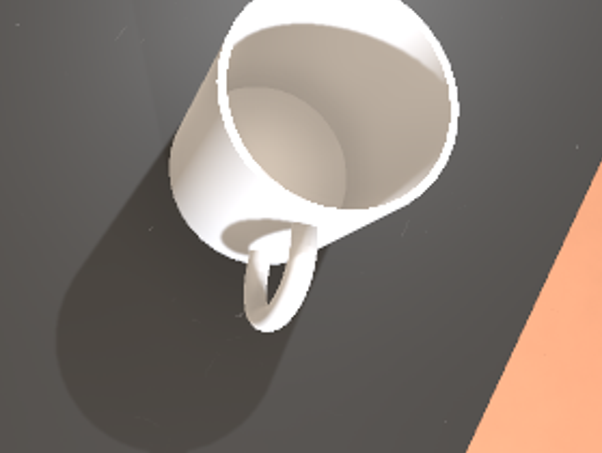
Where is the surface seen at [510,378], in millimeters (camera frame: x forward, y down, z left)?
(1285, 247, -338)

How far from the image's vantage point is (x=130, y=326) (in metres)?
0.343

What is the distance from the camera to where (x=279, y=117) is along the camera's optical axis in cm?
38.1

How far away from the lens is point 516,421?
127.4 centimetres

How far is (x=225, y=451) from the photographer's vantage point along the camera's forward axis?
346 mm

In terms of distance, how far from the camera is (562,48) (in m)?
0.449

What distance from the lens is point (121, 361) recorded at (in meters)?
0.339

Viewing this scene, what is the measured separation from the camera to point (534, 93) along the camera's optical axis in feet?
1.432

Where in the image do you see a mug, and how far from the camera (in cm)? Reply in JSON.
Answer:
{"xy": [313, 126], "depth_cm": 38.6}

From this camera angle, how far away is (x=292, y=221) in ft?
0.922
